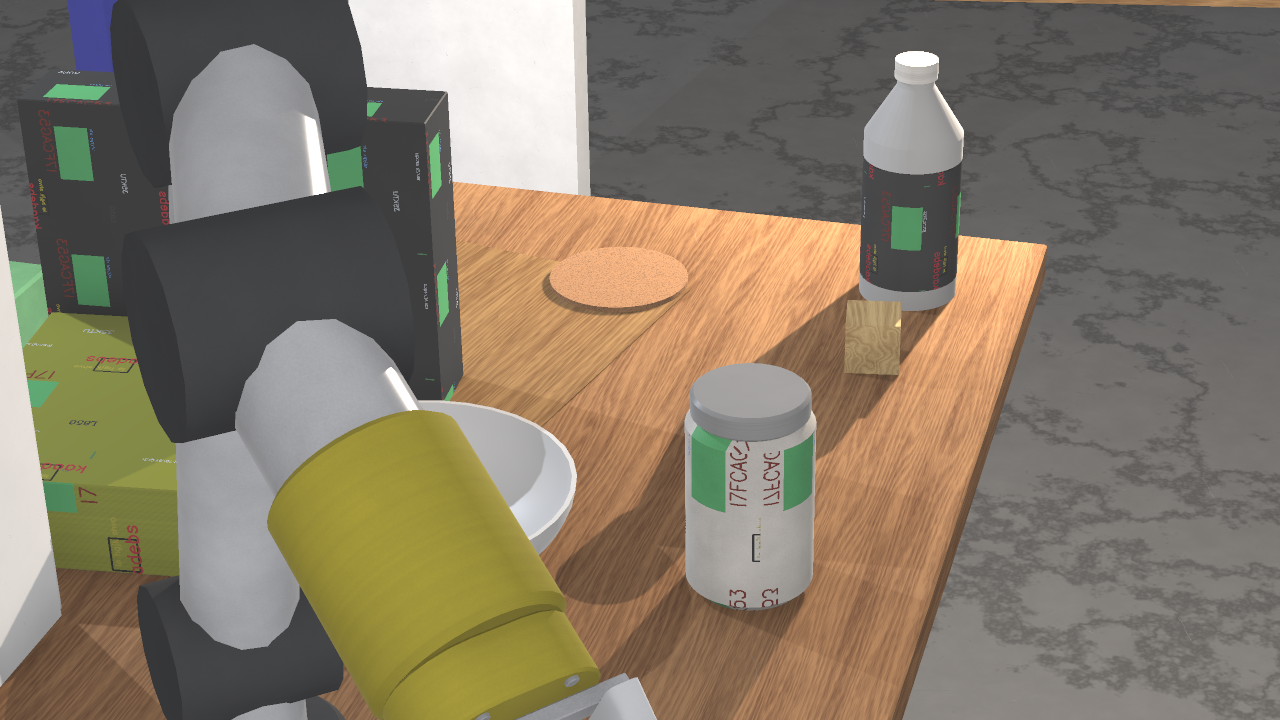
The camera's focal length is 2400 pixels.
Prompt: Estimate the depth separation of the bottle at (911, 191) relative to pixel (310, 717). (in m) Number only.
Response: 0.43

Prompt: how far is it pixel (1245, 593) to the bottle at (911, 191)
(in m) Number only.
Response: 1.26

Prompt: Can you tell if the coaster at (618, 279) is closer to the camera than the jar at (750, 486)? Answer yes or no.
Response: no

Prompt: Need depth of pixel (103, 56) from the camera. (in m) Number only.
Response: 3.69

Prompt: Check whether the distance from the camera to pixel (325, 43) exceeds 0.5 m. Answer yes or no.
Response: yes

